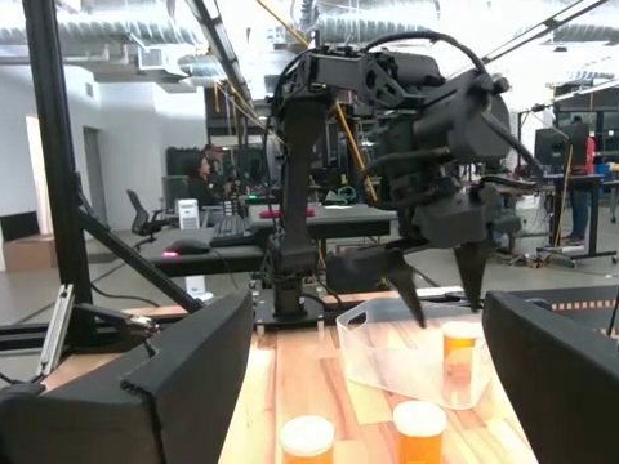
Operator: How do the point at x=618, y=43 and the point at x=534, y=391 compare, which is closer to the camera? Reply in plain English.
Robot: Looking at the point at x=618, y=43 and the point at x=534, y=391, the camera sits closer to the point at x=534, y=391.
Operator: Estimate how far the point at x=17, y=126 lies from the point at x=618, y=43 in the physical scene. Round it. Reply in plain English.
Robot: A string stretched from the point at x=618, y=43 to the point at x=17, y=126 would measure 6.9m.
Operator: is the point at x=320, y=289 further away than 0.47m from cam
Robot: yes
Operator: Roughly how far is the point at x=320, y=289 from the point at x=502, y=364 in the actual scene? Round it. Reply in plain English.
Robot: The straight-line distance between the point at x=320, y=289 and the point at x=502, y=364 is 0.9m.
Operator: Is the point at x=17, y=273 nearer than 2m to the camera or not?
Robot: no
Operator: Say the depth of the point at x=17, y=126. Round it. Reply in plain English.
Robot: The picture puts the point at x=17, y=126 at a depth of 4.8m.
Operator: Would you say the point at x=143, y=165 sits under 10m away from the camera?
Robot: yes
